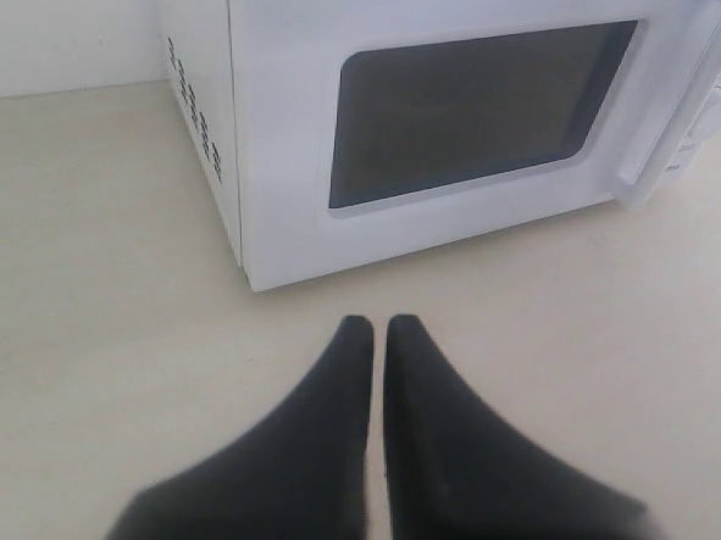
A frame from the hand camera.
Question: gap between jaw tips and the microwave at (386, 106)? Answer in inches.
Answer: 10.1 inches

